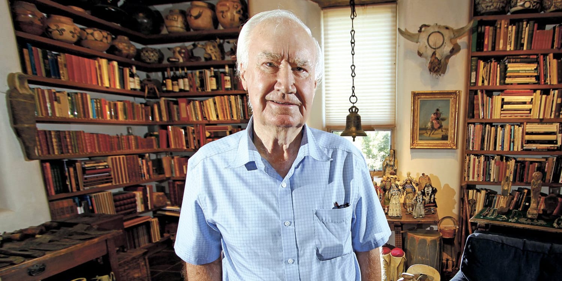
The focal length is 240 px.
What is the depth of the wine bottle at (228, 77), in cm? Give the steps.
Opposite edges: (227, 64), (228, 89)
True span ~ 31.3 cm
Span in the image = sqrt((228 - 227)**2 + (89 - 64)**2) = 25 px
Depth = focal length * true span / span in the image = 240 * 31.3 / 25 = 300.5 cm
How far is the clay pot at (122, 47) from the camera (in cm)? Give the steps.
Opposite edges: (111, 42), (136, 52)
True span ~ 31.5 cm
Span in the image = sqrt((136 - 111)**2 + (52 - 42)**2) = 27 px
Depth = focal length * true span / span in the image = 240 * 31.5 / 27 = 280.0 cm
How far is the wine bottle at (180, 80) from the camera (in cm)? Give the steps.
Opposite edges: (178, 67), (181, 91)
True span ~ 30.4 cm
Span in the image = sqrt((181 - 178)**2 + (91 - 67)**2) = 24 px
Depth = focal length * true span / span in the image = 240 * 30.4 / 24 = 304.0 cm
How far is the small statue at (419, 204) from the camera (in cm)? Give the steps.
Opposite edges: (418, 191), (418, 218)
True span ~ 27.3 cm
Span in the image = 218 - 191 = 27 px
Depth = focal length * true span / span in the image = 240 * 27.3 / 27 = 242.7 cm
